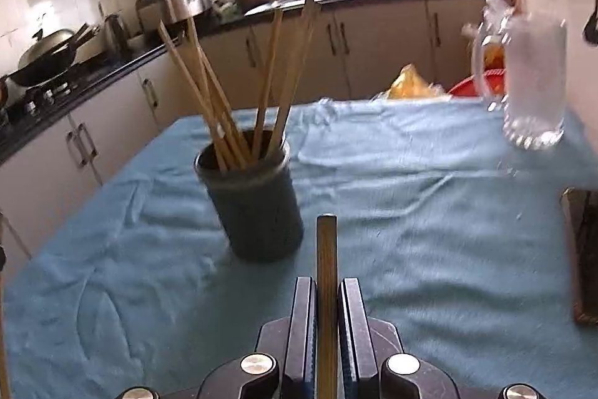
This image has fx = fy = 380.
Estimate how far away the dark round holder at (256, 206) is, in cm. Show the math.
Actual size ~ 7.0 cm
Edge pixels: (216, 209), (293, 189)
Size in pixels = sqrt((293 - 216)**2 + (209 - 189)**2) = 80 px
Distance = focal length * actual size / size in pixels = 380 * 7.0 / 80 = 33.2 cm
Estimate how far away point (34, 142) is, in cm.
93.5
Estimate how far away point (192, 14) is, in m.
1.618
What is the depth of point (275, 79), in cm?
165.7
